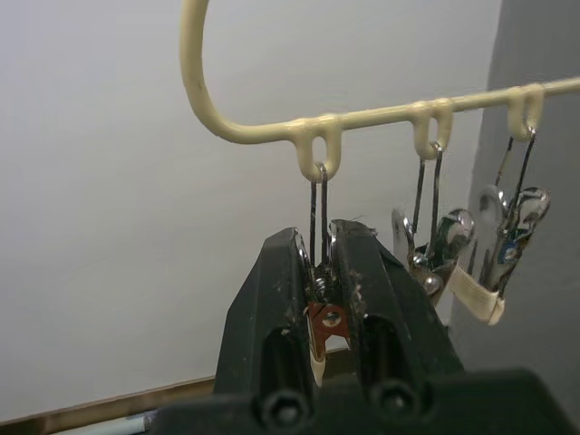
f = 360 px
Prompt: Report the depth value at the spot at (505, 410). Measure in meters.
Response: 0.046 m.

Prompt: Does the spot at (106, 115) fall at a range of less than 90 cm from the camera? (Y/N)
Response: Y

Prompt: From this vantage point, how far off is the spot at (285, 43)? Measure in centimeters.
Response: Approximately 57.1 cm.

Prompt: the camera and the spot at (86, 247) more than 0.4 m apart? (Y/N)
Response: Y

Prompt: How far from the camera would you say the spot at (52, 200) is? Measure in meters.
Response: Close to 0.585 m.

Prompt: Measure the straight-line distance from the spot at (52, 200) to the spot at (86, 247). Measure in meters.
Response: ~0.100 m

